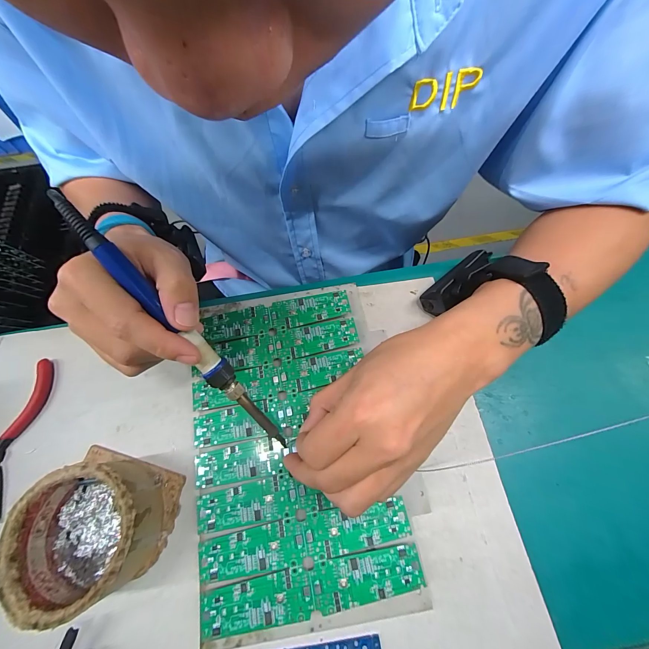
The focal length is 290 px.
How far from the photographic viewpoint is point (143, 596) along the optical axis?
20.1cm

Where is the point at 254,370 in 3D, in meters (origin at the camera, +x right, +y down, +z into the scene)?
(-0.062, 0.040, 0.253)

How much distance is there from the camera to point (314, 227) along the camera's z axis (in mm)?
336

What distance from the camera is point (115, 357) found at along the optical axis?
0.18 meters

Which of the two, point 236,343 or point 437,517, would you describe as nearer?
point 437,517

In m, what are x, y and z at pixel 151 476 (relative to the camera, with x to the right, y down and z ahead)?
(-0.135, 0.118, 0.224)

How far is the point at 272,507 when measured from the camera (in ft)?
0.70

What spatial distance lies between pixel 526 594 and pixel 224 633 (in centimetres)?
20.1

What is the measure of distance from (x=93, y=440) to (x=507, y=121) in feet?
1.33

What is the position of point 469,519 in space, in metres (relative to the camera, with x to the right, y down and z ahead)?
(0.107, 0.144, 0.215)

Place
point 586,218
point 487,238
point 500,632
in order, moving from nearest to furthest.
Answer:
point 500,632 < point 586,218 < point 487,238

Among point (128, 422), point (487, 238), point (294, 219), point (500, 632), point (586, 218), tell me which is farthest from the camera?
point (487, 238)

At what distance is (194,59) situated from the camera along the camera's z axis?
61 mm

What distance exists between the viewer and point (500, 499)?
219 millimetres

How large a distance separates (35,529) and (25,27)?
32.6cm

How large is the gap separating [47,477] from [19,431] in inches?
3.58

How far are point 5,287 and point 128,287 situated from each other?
1.559 feet

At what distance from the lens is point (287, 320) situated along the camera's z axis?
269 mm

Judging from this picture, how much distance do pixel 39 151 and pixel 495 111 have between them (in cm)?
43.3

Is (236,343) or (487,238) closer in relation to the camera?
(236,343)

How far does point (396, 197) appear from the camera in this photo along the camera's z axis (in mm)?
284

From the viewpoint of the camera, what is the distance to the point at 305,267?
38.9 cm
